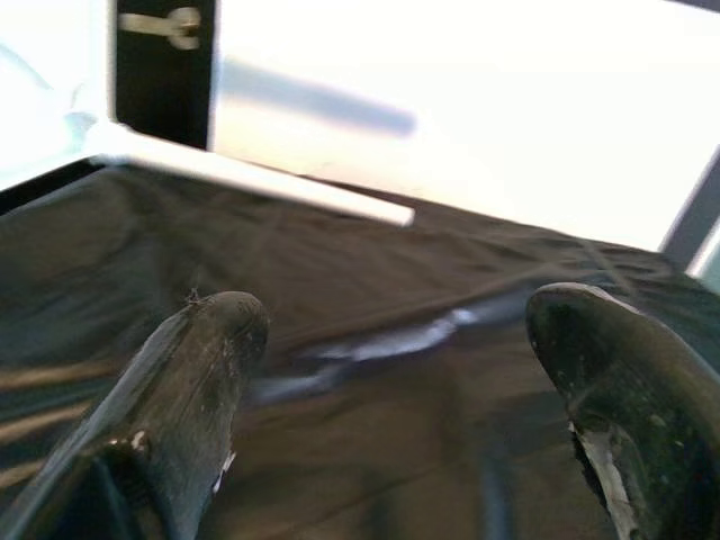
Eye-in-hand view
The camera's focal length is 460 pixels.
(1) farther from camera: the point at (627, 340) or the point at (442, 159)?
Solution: The point at (442, 159) is further.
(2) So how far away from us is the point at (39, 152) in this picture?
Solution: Close to 433 millimetres.
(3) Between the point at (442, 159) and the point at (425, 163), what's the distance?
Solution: I'd say 27 millimetres.
